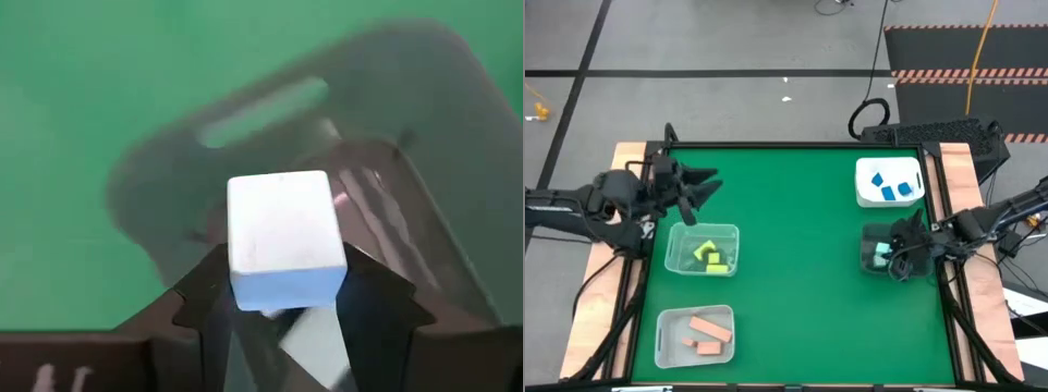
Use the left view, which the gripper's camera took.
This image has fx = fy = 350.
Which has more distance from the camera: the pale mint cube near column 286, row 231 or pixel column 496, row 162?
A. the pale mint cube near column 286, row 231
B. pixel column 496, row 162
B.
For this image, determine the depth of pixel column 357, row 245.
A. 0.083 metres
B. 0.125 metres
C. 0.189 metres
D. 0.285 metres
C.
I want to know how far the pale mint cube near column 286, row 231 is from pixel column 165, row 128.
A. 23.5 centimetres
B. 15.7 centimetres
B.
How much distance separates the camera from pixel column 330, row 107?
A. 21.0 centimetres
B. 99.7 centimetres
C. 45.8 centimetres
A.
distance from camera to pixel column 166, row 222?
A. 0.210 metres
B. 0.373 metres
A.
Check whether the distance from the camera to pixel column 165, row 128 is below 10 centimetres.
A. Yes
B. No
B.
